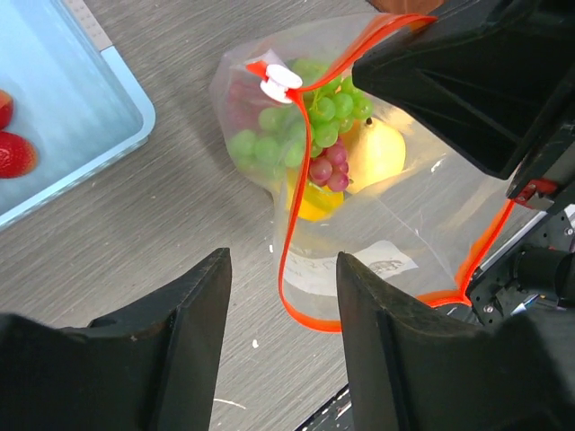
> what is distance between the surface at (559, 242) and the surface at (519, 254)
About 80 mm.
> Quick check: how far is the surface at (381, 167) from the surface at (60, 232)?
About 300 mm.
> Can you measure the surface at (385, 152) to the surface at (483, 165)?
About 182 mm.
